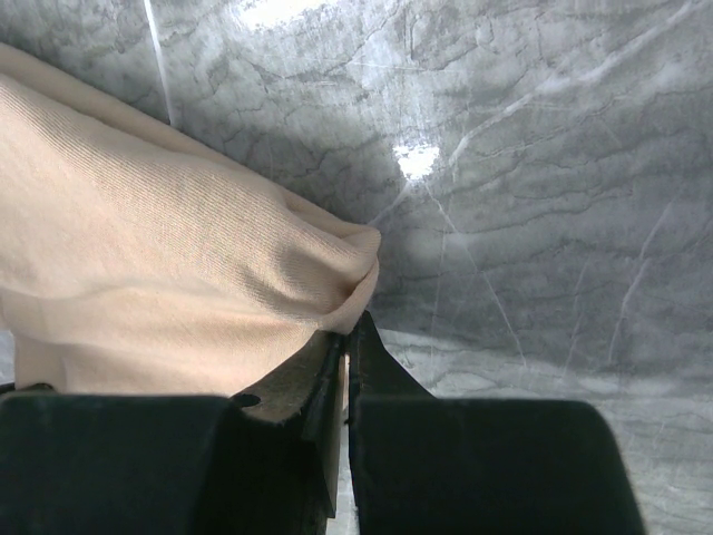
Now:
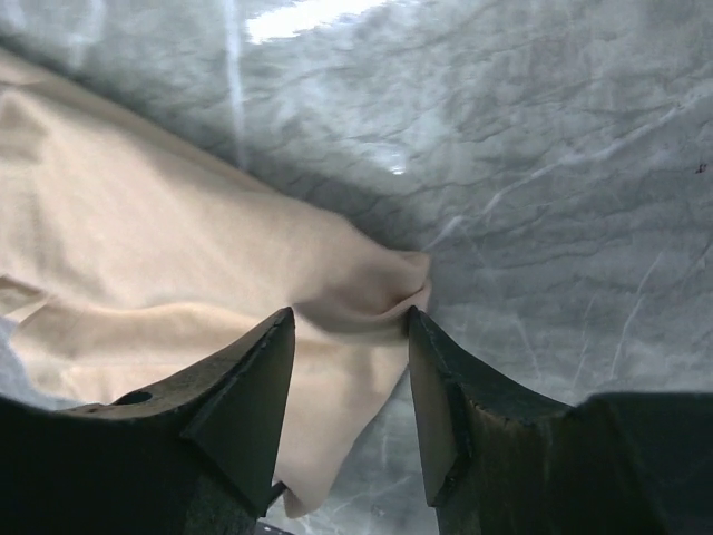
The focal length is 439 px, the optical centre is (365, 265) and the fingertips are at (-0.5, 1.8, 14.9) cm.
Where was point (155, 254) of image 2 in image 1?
[82, 229]
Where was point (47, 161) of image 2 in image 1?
out of view
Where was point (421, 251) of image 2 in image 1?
[374, 220]
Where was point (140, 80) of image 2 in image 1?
[47, 22]
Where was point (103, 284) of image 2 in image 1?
[34, 270]
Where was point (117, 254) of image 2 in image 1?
[44, 233]
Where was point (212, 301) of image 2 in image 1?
[151, 283]
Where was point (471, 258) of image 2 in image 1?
[438, 221]
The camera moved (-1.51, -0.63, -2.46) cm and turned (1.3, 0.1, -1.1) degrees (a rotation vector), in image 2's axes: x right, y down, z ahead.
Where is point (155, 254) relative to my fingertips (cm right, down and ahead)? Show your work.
Match in image 1: (82, 229)
Lens distortion: small
Corrected for the turn = (82, 229) rotated by (-1.3, -0.1, 1.1) degrees = (82, 234)
Parallax in x = 82 - 155 = -73 px
Pixels from centre = 82 - 365 = -283 px
Depth = (focal length · move right - pixels from centre · move ahead) / parallax = (439 · (-1.51) - (-283) · (-2.46)) / (-73) = (-662.89 - 696.18) / (-73) = -1359.07 / (-73) = 18.6 cm
Right of the camera = (x - centre x) · depth / focal length = (155 - 365) · 18.6 / 439 = -8.9 cm
Down from the camera = (y - centre y) · depth / focal length = (254 - 265) · 18.6 / 439 = -0.5 cm
From the fingertips = (right, down, depth) - fingertips = (-8.9, -0.5, 18.6) - (-0.5, 1.8, 14.9) = (-8.4, -2.3, 3.7) cm
Would the fingertips close on that exact spot? no
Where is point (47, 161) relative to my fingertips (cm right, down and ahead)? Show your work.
Match in image 1: out of view, so can't triangulate
Depth ≈ 18.5 cm
Right of the camera ≈ -13.6 cm
Down from the camera ≈ -4.5 cm
From the fingertips = (right, down, depth) - fingertips = (-13.6, -4.5, 18.5) - (-0.5, 1.8, 14.9) = (-13.1, -6.3, 3.6) cm
Would the fingertips close on that exact spot? no
